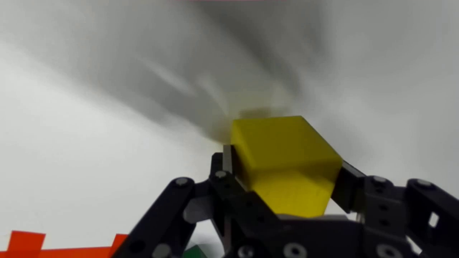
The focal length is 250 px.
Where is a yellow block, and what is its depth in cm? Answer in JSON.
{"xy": [292, 163], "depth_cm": 13.2}
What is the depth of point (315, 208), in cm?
15.1
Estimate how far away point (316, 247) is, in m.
0.075
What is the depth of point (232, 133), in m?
0.170
